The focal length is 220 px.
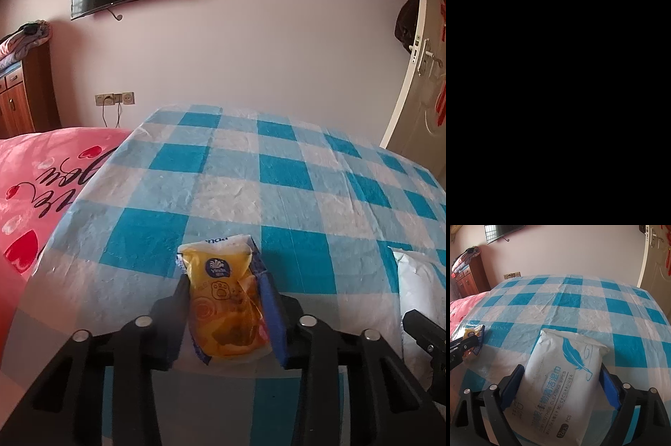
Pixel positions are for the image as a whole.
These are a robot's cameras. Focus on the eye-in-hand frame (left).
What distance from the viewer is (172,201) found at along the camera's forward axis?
7.02 inches

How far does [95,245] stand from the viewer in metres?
0.142

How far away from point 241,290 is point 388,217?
0.198 m

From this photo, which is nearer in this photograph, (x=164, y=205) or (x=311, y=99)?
(x=164, y=205)

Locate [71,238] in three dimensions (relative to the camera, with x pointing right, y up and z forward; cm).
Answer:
(-12.0, -1.2, 14.3)

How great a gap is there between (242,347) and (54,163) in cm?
53.8

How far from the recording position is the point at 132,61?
102.0 cm

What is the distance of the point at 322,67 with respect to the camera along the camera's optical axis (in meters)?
0.912

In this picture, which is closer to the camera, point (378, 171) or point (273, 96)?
point (378, 171)

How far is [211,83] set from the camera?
111.2 centimetres

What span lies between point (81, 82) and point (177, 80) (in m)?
0.789

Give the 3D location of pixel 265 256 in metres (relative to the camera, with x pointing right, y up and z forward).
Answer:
(0.030, -0.023, 0.150)

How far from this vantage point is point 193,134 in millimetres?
262

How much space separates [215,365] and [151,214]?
120mm

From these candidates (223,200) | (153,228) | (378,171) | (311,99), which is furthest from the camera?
(311,99)

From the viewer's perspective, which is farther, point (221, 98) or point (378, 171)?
point (221, 98)

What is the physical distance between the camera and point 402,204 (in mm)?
214

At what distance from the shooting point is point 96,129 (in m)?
0.491

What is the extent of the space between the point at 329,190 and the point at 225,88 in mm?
1203

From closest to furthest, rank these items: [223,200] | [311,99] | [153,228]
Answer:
1. [153,228]
2. [223,200]
3. [311,99]

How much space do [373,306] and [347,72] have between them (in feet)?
4.415

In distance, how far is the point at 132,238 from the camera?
15.1cm

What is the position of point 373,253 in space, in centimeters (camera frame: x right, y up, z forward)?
(13.1, -2.7, 15.8)
